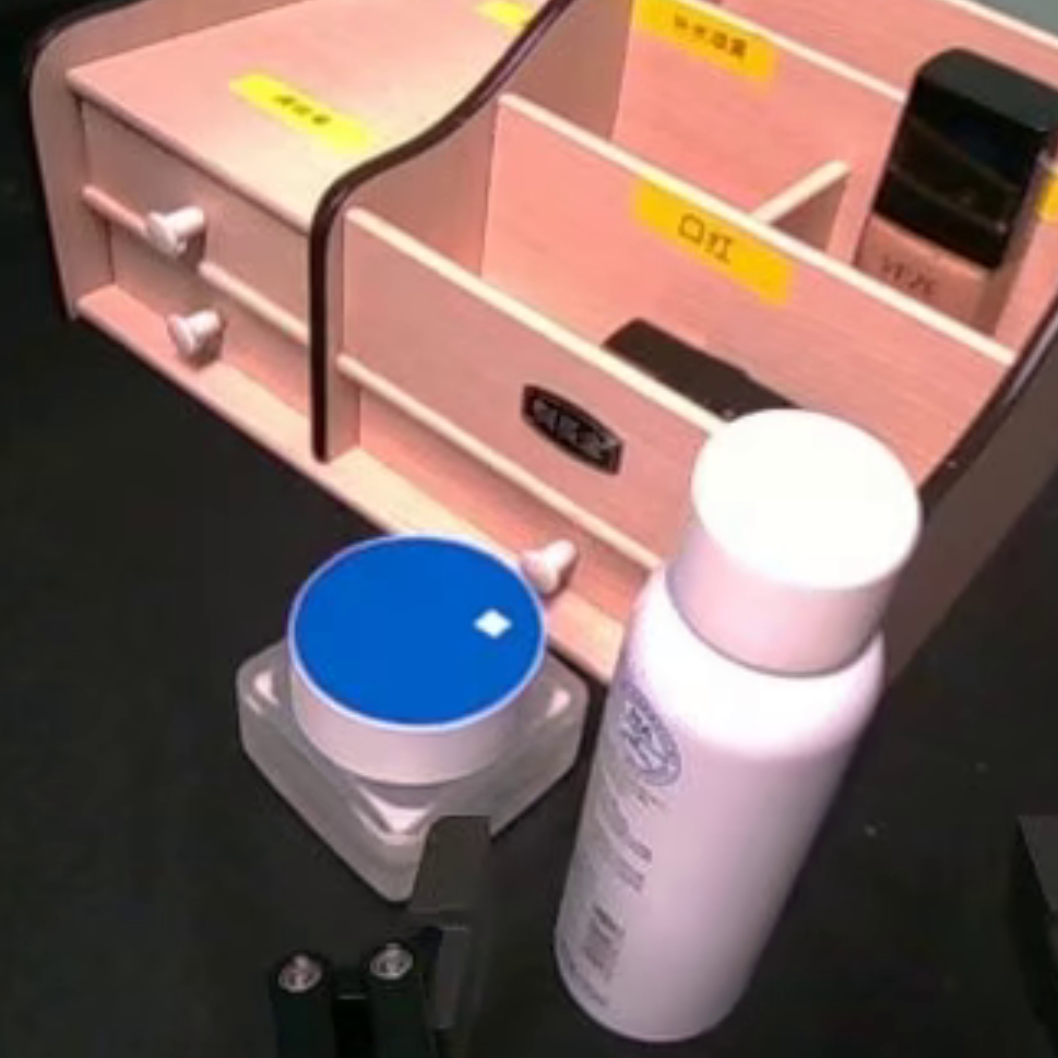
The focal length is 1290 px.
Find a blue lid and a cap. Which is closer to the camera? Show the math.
Blue lid: pixel (420, 630), depth ≈ 27.3 cm
Cap: pixel (800, 538), depth ≈ 18.6 cm
Comparison: 18.6 < 27.3
Closer: cap
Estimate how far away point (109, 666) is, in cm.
31.3
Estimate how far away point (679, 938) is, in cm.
24.1
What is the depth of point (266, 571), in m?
0.344
